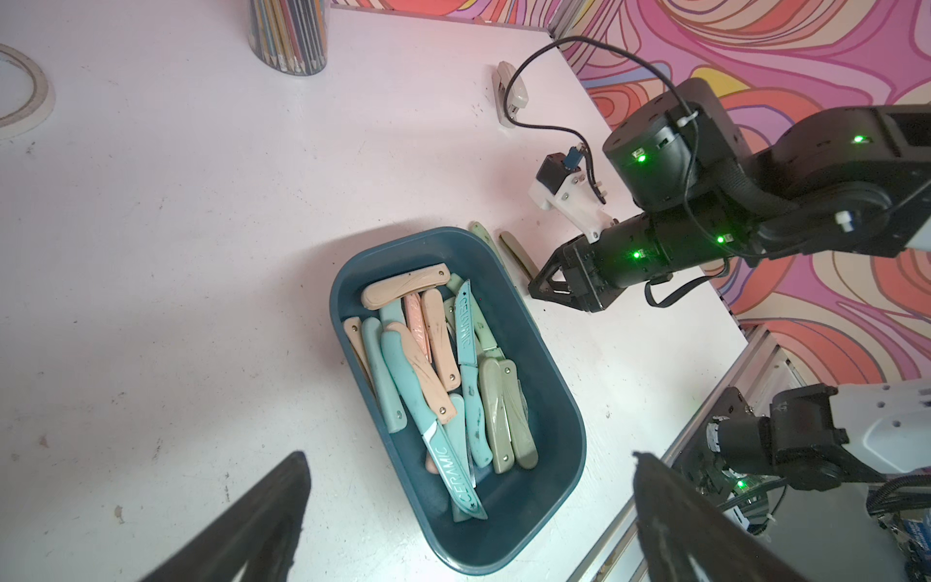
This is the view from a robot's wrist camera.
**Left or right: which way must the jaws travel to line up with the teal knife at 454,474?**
I'd say left.

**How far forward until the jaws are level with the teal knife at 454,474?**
About 0.116 meters along the axis.

